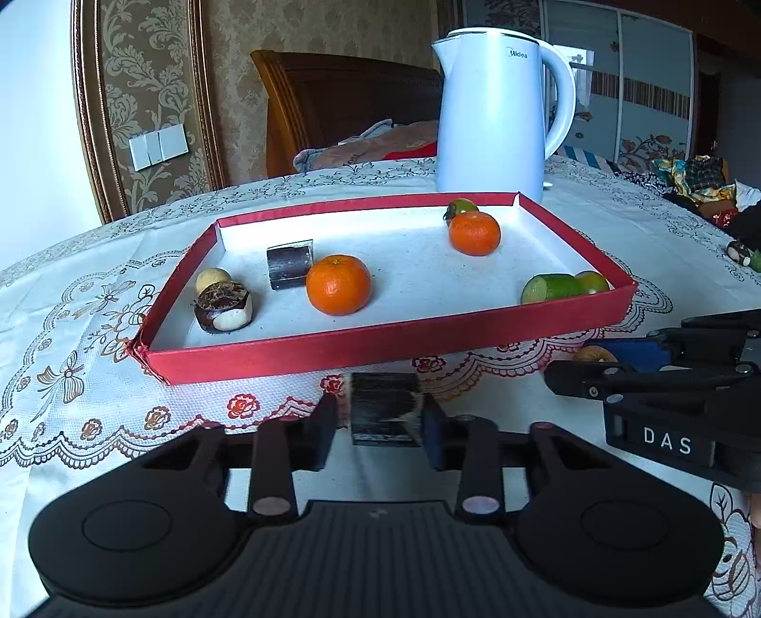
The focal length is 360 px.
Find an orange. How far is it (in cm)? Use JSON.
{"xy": [339, 284], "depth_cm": 21.7}
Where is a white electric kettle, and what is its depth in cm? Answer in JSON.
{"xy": [492, 144], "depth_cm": 37.3}
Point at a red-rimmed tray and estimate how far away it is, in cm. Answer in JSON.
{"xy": [437, 299], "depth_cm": 24.5}
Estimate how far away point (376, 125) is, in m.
1.430
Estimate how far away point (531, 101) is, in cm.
34.5
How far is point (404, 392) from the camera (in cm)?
13.3
